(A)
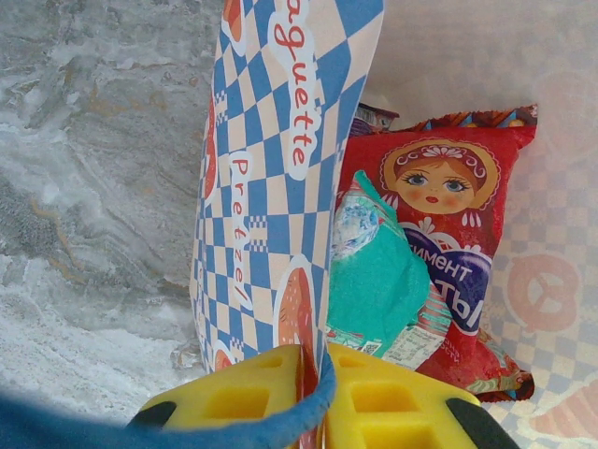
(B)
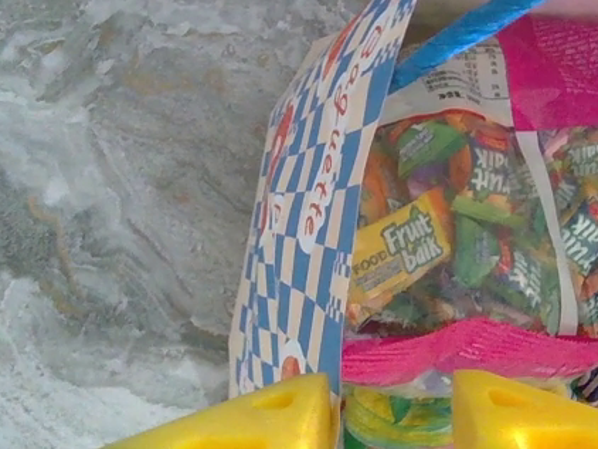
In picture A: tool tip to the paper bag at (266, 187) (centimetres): 5.4
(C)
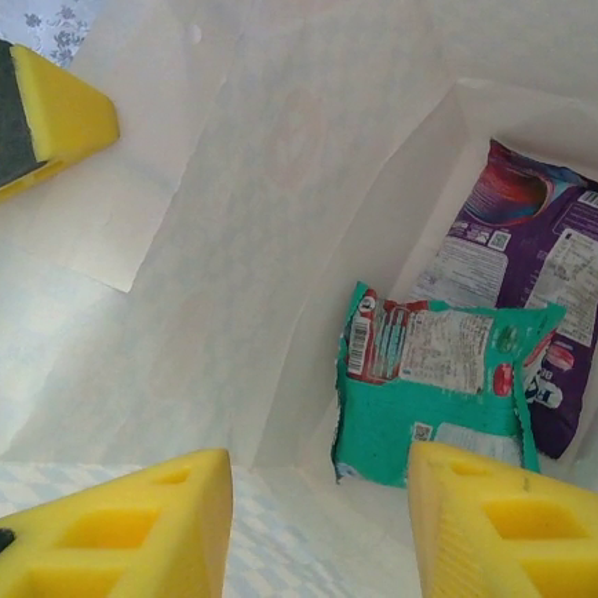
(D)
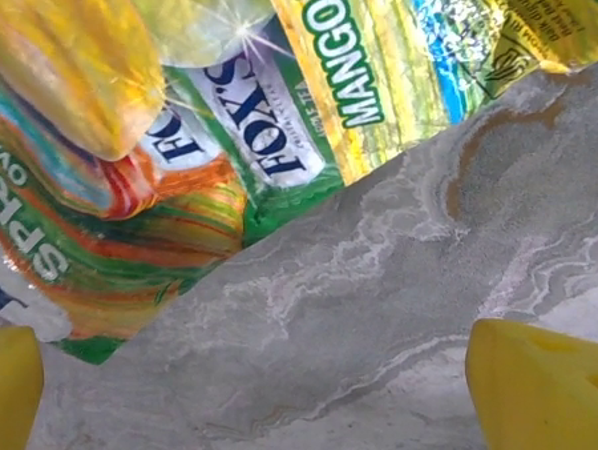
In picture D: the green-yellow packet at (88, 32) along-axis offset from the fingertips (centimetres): 0.6
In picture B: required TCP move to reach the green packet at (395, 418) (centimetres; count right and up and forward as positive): [0.4, -10.3, 9.0]
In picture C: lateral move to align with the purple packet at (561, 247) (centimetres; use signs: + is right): 14.5
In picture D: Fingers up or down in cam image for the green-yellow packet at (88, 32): up
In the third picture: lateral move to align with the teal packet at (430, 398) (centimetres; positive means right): 7.0
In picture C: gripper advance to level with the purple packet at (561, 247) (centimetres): 22.1
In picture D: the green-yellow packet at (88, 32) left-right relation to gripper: left
